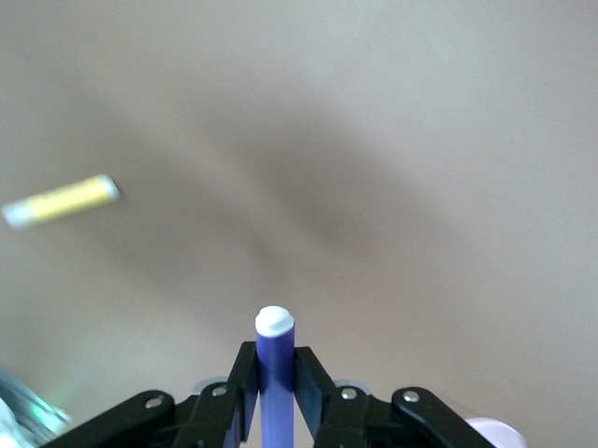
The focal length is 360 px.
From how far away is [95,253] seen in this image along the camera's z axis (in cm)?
40.1

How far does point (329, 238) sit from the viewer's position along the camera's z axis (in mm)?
355

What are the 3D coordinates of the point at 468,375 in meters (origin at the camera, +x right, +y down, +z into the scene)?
(0.181, 0.161, 0.391)

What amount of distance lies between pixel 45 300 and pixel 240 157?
0.315m

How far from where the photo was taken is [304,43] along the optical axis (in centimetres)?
29.5

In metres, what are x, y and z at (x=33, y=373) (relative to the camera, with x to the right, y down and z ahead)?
(-0.367, 0.200, 0.491)

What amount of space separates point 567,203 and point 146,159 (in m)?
0.387

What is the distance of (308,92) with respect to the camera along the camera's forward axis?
30.9 centimetres

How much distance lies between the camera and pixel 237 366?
0.139m

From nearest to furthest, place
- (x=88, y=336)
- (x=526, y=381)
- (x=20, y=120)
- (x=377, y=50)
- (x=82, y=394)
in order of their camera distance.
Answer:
(x=377, y=50) < (x=20, y=120) < (x=526, y=381) < (x=88, y=336) < (x=82, y=394)

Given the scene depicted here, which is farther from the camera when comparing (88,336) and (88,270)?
(88,336)

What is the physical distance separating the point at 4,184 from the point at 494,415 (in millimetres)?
596

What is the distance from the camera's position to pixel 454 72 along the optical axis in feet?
0.943

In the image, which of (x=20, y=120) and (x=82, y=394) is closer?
(x=20, y=120)

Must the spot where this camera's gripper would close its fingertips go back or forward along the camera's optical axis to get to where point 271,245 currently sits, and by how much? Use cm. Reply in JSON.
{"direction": "forward", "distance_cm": 20.2}

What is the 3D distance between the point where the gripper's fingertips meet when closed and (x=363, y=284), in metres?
0.216

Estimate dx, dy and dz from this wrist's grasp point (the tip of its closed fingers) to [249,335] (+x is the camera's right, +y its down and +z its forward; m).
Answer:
(-0.050, 0.060, 0.248)

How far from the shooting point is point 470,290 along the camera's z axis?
13.96 inches

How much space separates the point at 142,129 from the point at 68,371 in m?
0.356

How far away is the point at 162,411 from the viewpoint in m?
0.107

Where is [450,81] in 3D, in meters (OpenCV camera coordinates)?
(0.120, -0.118, 0.290)

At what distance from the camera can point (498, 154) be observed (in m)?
0.305

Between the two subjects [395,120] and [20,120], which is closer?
[395,120]

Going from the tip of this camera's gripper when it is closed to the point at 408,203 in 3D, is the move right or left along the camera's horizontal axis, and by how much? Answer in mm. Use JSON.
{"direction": "right", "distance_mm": 108}

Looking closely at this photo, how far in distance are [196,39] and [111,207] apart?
0.191 meters

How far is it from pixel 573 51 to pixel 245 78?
0.842 ft

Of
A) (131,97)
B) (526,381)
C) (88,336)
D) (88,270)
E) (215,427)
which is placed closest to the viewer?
(215,427)
